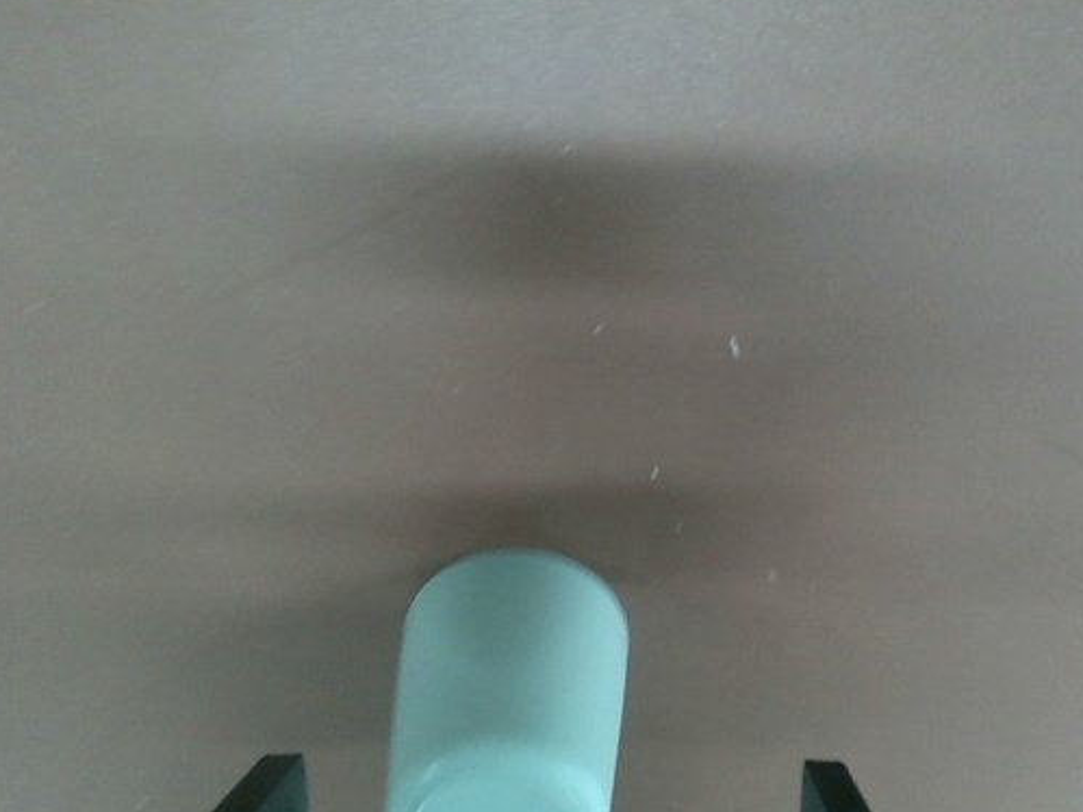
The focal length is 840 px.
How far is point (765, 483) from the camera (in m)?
0.262
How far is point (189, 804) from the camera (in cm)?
30.2
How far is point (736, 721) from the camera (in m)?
0.300
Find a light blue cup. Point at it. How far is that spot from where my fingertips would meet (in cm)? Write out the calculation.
Where the fingertips would meet: at (564, 780), depth ≈ 16.4 cm
Light blue cup: at (515, 639), depth ≈ 23.6 cm
Ahead = object depth - fingertip depth = 23.6 - 16.4 = 7.2 cm
Right of the fingertips ≈ -1.8 cm
Down from the fingertips ≈ -1.3 cm
Total distance = √(ahead² + right² + down²) = √(7.2² + (-1.8)² + (-1.3)²) = 7.5 cm
